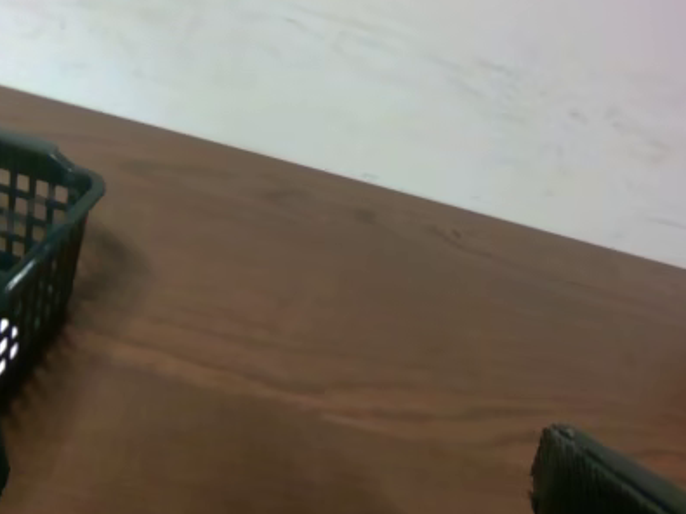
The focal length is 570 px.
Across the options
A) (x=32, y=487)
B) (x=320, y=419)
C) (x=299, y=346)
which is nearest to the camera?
(x=32, y=487)

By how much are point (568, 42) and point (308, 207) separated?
29.0 cm

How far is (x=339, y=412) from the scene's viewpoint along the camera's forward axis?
339 millimetres

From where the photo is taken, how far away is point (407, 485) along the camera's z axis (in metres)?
0.311

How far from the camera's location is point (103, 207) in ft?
1.430

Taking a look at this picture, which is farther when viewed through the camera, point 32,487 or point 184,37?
point 184,37

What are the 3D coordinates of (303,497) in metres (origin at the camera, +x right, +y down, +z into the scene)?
(-0.021, 0.121, 0.282)

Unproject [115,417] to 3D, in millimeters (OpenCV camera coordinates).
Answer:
(-119, 84, 281)

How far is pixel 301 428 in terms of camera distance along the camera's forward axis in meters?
0.319

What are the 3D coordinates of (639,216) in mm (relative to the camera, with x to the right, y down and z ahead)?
(321, -45, 665)

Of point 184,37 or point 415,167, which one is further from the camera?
point 415,167

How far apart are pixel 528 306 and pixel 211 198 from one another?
29.5 centimetres

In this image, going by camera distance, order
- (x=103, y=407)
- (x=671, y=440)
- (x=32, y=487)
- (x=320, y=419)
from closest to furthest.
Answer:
(x=32, y=487), (x=103, y=407), (x=320, y=419), (x=671, y=440)

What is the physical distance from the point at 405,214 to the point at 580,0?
0.248 meters

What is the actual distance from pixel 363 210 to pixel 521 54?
211 mm

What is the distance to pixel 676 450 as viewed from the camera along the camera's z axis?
0.415m

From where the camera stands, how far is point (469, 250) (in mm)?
572

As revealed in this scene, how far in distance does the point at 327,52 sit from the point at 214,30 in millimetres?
114

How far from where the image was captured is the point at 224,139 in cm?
60.4

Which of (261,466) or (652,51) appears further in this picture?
(652,51)

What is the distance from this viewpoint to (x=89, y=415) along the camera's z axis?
0.277 m

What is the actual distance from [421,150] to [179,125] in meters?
0.261

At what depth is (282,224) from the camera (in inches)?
19.74
